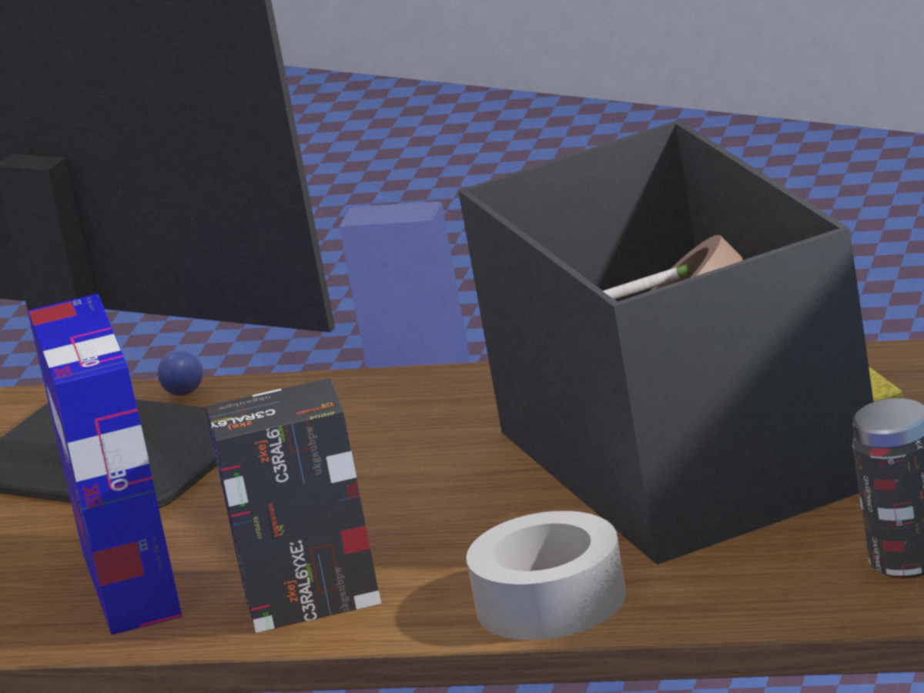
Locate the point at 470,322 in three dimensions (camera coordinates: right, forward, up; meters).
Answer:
(0.011, 5.947, 0.034)

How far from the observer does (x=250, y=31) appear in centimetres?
333.4

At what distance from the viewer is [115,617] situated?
3.32m

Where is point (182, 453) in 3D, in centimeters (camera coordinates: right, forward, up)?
(-23.4, 358.4, -8.9)

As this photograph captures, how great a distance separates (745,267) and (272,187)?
0.41 metres

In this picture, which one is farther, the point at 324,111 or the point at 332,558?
the point at 324,111

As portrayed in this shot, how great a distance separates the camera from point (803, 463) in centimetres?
330.5

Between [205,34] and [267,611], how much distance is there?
458 millimetres

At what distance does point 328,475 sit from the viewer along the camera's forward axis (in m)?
3.25

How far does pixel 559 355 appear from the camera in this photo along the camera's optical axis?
3343 mm

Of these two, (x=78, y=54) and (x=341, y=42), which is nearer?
(x=78, y=54)

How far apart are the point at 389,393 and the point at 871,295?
224.9 centimetres

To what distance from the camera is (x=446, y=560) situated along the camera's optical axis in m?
3.35

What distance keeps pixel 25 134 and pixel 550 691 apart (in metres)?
1.62

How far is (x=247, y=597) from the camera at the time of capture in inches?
129.69

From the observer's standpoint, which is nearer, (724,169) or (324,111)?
(724,169)

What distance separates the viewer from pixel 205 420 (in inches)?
143.13
